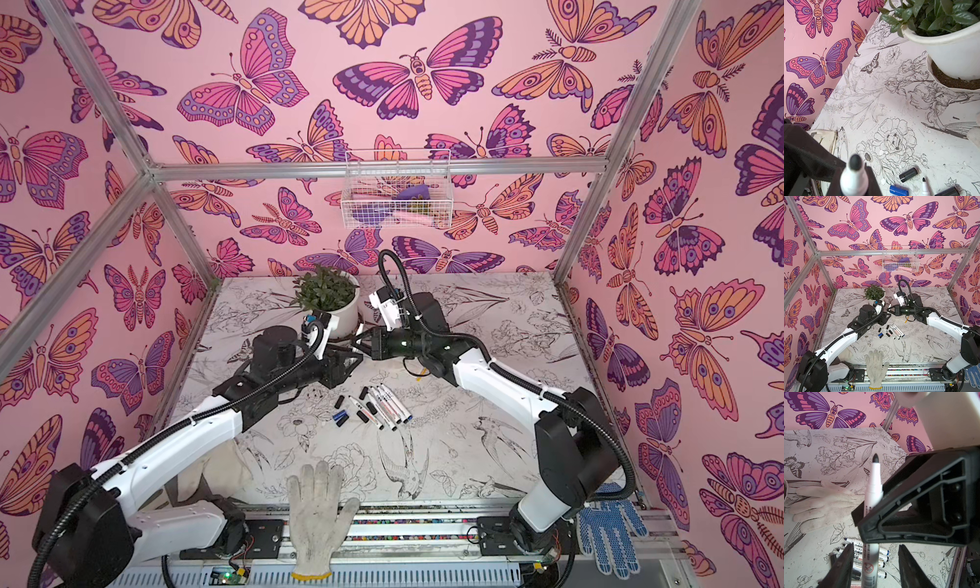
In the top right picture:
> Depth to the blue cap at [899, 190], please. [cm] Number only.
29.1
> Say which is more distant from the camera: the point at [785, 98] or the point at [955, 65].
point at [785, 98]
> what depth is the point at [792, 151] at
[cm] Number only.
10.9
